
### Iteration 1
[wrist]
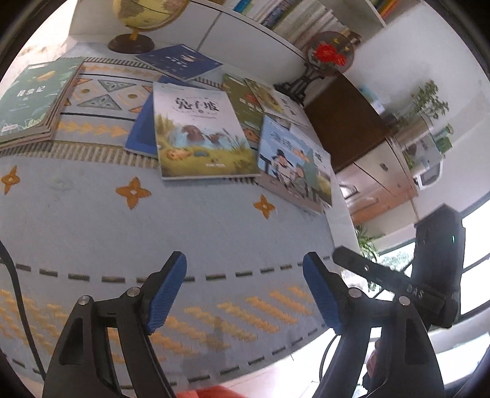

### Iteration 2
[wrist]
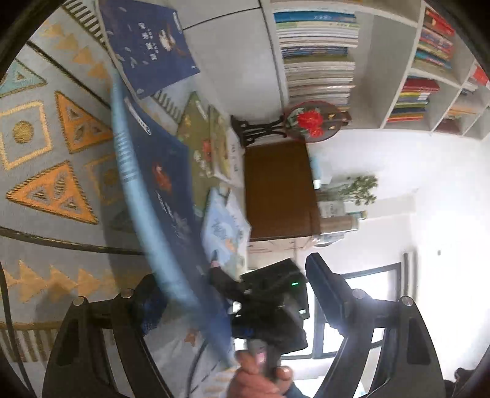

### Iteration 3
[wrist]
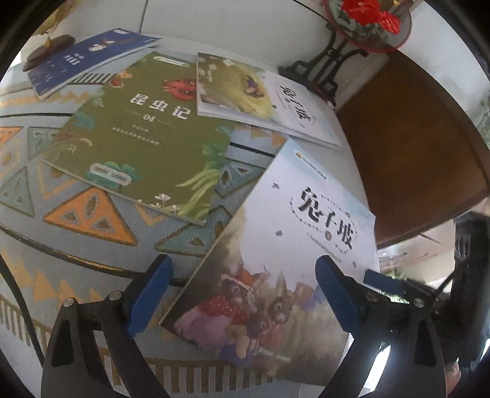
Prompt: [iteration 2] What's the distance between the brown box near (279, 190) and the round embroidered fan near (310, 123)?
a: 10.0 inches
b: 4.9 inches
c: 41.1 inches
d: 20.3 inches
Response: a

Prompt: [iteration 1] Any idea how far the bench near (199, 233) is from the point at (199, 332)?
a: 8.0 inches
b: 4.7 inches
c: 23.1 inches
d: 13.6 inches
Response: b

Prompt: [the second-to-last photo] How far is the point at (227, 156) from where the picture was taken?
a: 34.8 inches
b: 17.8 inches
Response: b

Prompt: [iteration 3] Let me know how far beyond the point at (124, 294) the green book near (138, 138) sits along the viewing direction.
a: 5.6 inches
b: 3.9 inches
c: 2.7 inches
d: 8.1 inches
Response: c

